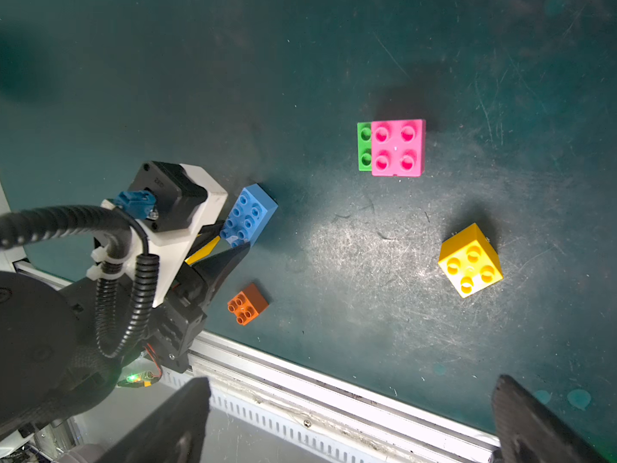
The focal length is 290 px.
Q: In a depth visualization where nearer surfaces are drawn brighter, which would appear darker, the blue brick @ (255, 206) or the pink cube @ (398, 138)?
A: The blue brick
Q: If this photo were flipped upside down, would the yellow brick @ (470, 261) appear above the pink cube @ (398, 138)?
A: Yes
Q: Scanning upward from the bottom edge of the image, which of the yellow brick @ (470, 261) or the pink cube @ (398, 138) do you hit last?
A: The pink cube
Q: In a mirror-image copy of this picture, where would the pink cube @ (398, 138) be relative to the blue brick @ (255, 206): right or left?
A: Left
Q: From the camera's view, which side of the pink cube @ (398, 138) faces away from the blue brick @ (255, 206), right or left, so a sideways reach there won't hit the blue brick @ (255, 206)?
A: Right
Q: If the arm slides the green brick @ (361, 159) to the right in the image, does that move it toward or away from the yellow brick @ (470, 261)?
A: Toward
